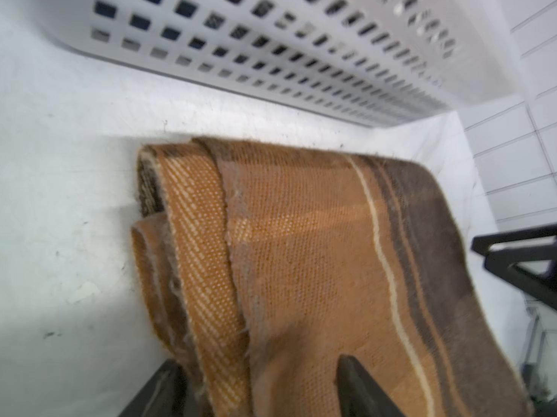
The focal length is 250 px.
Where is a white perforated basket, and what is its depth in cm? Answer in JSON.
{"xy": [377, 60], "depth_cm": 12.5}
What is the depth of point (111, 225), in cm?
9.6
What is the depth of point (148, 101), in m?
0.115
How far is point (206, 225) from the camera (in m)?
0.081
